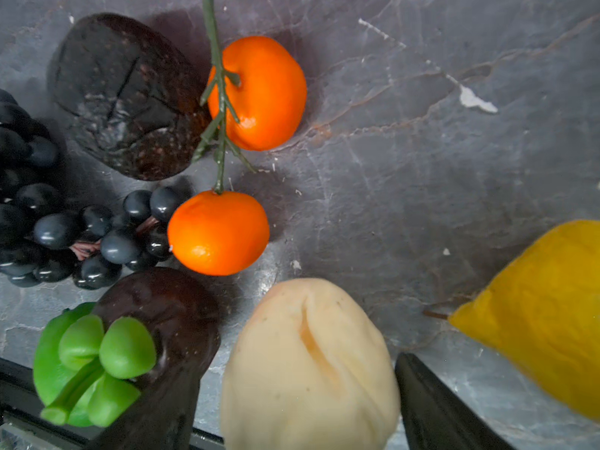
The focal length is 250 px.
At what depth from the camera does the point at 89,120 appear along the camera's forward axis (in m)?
0.089

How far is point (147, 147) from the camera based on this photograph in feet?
0.315

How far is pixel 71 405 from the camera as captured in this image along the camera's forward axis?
0.291 feet

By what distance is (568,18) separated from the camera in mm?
92

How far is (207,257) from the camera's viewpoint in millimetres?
99

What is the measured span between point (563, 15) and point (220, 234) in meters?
0.148

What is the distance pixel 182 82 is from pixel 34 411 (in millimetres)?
298

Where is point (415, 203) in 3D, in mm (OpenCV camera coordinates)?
(52, -9, 114)

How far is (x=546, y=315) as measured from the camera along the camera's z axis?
0.071 metres

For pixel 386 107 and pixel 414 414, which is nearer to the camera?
pixel 414 414

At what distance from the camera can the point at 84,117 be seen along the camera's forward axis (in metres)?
0.089

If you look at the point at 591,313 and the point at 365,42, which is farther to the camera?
the point at 365,42

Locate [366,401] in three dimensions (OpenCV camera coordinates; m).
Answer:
(0.019, 0.047, 0.072)

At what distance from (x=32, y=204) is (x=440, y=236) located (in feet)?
0.663

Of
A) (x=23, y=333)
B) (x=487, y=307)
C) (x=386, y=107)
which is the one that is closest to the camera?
(x=487, y=307)

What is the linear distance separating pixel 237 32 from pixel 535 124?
0.137 meters

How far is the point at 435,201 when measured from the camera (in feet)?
0.366

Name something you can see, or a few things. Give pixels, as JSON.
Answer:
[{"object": "cream fruit", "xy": [306, 331]}]
